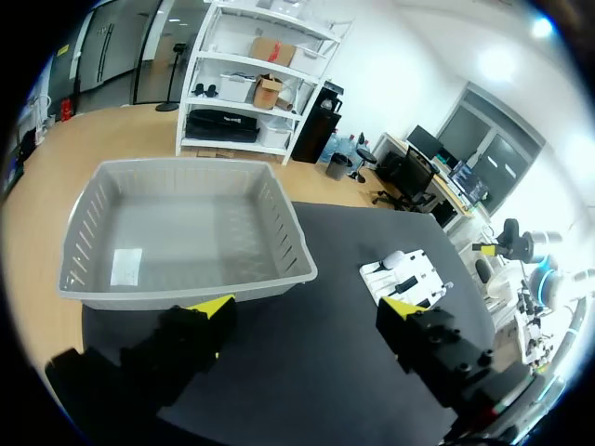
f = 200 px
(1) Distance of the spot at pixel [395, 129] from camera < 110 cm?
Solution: no
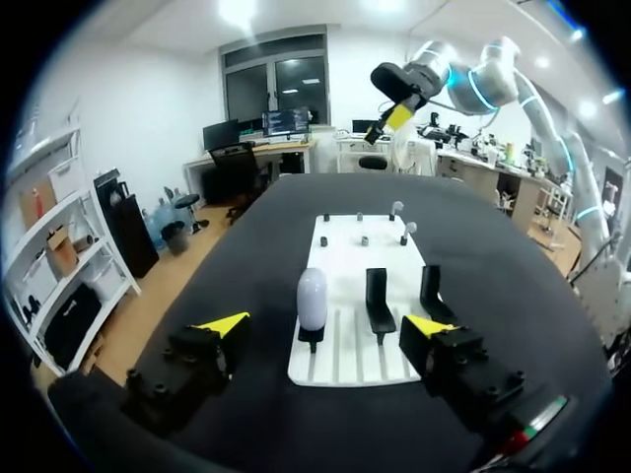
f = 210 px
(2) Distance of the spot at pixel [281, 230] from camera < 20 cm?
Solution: no
